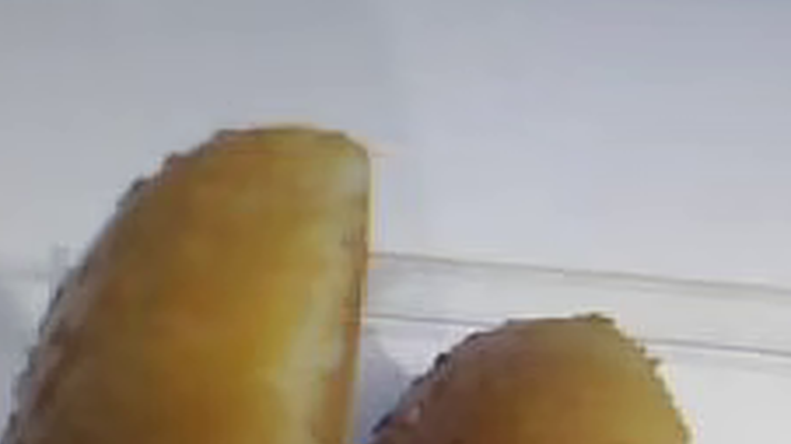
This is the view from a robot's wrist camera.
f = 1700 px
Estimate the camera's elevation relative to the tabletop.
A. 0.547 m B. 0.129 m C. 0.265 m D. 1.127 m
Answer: C
